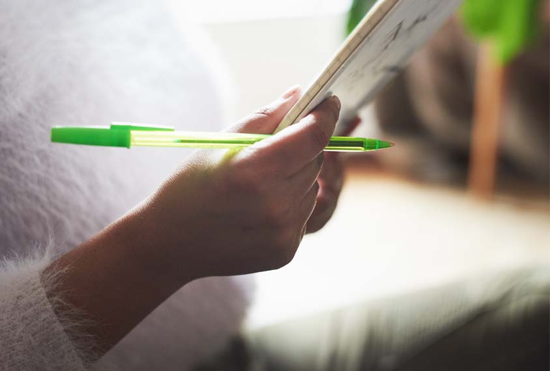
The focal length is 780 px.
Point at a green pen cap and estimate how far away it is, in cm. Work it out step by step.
Pixel: (102, 135)
Edge pixels: (51, 137), (174, 129)
Size in pixels = sqrt((174 - 51)^2 + (137 - 129)^2) = 123 px
Actual size ≈ 5.3 cm
Depth = focal length * actual size / size in pixels = 780 * 5.3 / 123 = 33.6 cm
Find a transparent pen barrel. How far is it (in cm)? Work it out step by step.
Pixel: (234, 140)
Edge pixels: (130, 138), (382, 142)
Size in pixels = sqrt((382 - 130)^2 + (142 - 138)^2) = 252 px
Actual size ≈ 10.9 cm
Depth = focal length * actual size / size in pixels = 780 * 10.9 / 252 = 33.7 cm
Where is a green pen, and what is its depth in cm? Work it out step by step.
Pixel: (184, 138)
Edge pixels: (51, 133), (390, 146)
Size in pixels = sqrt((390 - 51)^2 + (146 - 133)^2) = 339 px
Actual size ≈ 14.6 cm
Depth = focal length * actual size / size in pixels = 780 * 14.6 / 339 = 33.6 cm
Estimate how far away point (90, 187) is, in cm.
44.0
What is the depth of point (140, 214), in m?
0.37
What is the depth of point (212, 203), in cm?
34.4
